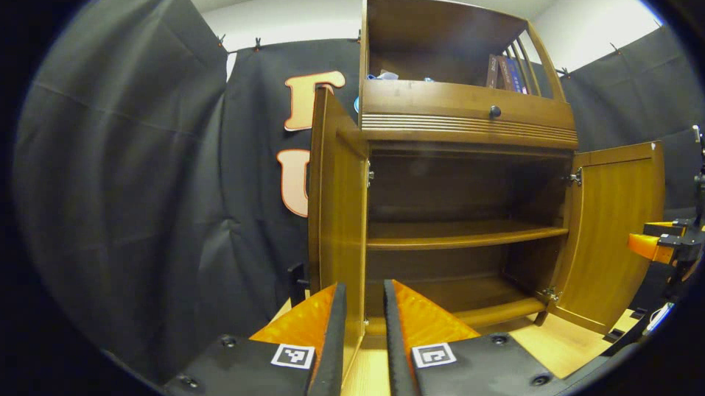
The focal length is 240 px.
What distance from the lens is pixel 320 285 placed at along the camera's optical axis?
0.182 meters

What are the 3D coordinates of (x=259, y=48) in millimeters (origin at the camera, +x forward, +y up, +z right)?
(970, 914, -522)

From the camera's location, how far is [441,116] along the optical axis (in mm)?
414

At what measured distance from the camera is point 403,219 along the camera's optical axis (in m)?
0.785

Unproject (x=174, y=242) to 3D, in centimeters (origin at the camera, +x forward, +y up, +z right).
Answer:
(65.8, -19.9, -63.4)

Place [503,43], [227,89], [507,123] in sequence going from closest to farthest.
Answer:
[507,123] < [503,43] < [227,89]

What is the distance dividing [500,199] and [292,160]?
2.790 feet

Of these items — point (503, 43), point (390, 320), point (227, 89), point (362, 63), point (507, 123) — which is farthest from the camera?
point (227, 89)

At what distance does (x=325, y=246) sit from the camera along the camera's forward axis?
0.636ft

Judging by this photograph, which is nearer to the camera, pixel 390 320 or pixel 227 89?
pixel 390 320

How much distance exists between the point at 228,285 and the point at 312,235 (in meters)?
0.945

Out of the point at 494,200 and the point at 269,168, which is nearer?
the point at 494,200

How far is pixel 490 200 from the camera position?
0.747 meters

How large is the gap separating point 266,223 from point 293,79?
78.0 cm

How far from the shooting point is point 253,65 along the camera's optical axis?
96.2cm

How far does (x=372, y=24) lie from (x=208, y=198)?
994mm

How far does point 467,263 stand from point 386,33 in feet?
3.396

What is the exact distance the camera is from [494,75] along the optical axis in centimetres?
57.6

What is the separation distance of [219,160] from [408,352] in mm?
1074

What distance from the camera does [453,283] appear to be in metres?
0.769

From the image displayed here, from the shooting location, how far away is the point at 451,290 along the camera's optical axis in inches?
28.48

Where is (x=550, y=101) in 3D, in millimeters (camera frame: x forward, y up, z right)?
(379, 257, 492)

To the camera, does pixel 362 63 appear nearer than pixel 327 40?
Yes
